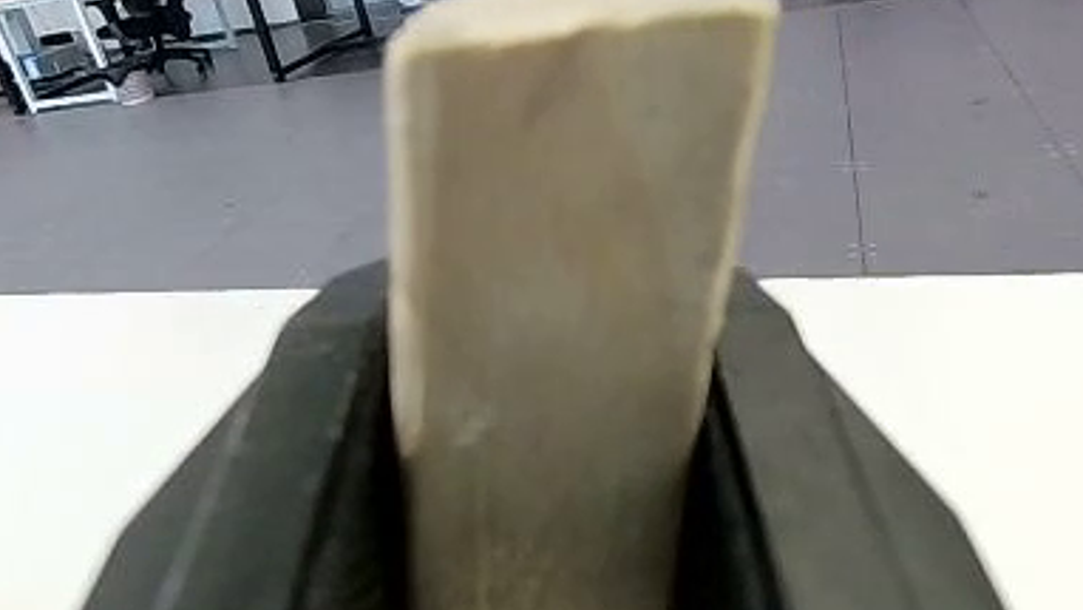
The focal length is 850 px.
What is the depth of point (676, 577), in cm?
7.1
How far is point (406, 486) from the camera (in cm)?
6.6
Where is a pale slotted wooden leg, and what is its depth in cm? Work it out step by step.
Location: (571, 120)
Edges: (392, 377), (707, 377)
Apparent size = 707 − 392 = 315 px
Real size ≈ 2.3 cm
Distance = focal length × real size / apparent size = 850 × 2.3 / 315 = 6.2 cm
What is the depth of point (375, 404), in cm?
6.6
